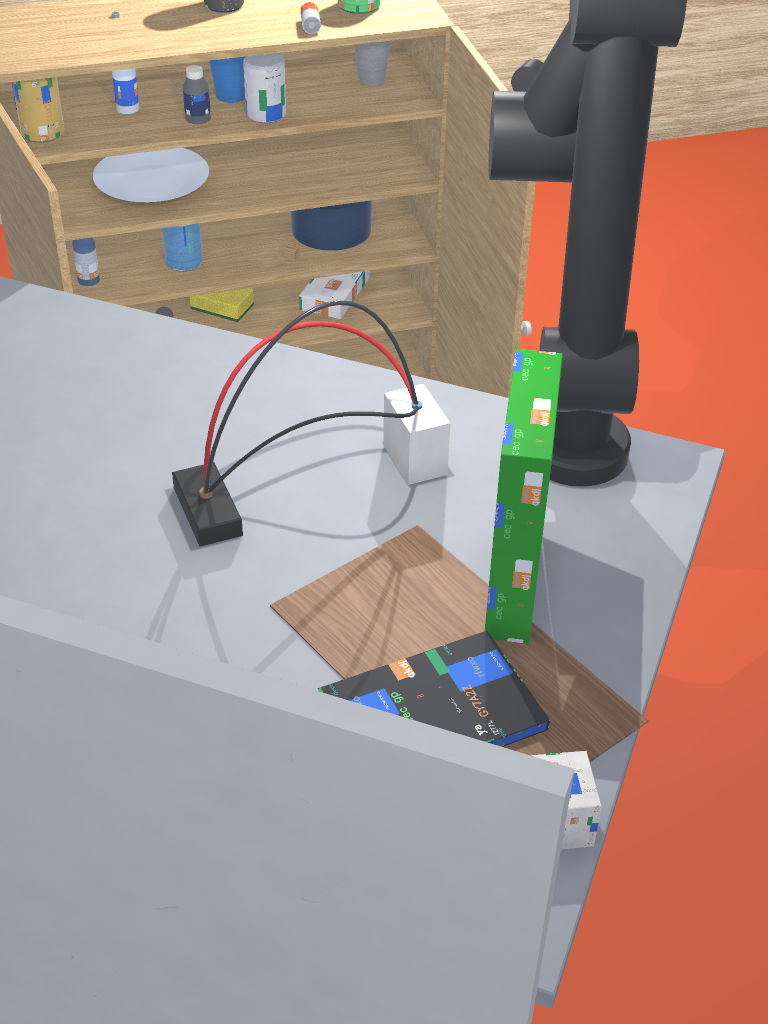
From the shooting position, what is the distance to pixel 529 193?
7.805 feet

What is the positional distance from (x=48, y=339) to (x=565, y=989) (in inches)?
47.38

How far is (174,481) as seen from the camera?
1820 millimetres

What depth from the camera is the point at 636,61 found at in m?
1.57

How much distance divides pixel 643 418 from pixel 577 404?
1.32 metres

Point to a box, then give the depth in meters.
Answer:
[522,494], 1.500 meters

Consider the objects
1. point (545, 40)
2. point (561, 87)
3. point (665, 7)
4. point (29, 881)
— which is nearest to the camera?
point (29, 881)

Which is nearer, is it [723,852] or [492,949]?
[492,949]

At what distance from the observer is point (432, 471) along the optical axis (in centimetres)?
185.2

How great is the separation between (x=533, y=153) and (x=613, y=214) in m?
0.12

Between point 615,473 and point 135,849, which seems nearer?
point 135,849

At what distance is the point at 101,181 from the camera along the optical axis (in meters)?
2.76

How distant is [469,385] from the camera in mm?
2883

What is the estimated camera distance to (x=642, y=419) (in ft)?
10.07

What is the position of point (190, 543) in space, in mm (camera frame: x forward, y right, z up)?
(1768, -238, -39)

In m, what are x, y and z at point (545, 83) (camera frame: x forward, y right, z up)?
(1.649, 0.185, 0.491)

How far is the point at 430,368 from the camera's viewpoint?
3110 mm

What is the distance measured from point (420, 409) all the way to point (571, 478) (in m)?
0.21
